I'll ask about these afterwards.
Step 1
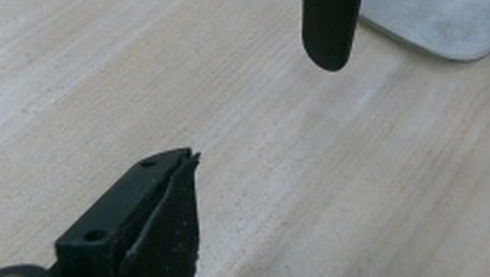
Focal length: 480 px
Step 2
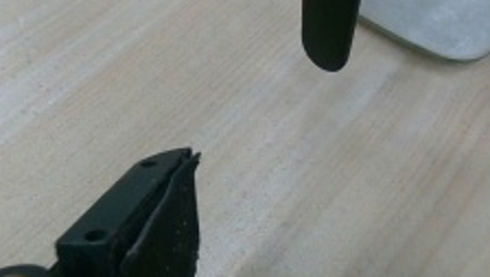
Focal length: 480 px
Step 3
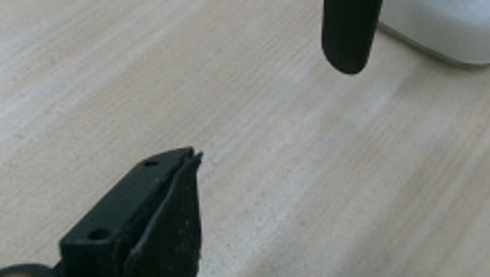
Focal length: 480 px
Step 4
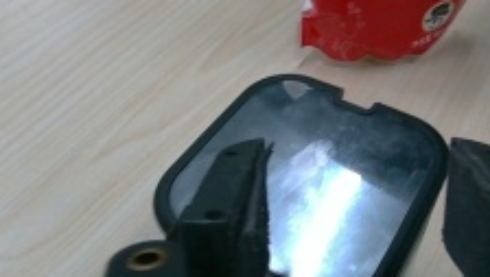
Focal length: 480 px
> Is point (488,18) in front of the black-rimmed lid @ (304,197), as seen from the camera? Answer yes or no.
No
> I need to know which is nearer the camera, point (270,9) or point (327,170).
point (327,170)
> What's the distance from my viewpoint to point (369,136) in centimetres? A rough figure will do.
15
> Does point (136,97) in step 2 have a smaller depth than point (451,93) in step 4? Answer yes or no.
Yes
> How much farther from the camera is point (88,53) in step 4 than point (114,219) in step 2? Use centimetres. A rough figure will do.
26
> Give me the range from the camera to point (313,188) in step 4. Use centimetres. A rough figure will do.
14
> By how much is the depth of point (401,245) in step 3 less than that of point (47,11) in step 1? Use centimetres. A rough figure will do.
6
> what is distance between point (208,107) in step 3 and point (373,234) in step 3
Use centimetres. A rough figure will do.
7
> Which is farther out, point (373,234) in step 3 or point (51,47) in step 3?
point (51,47) in step 3
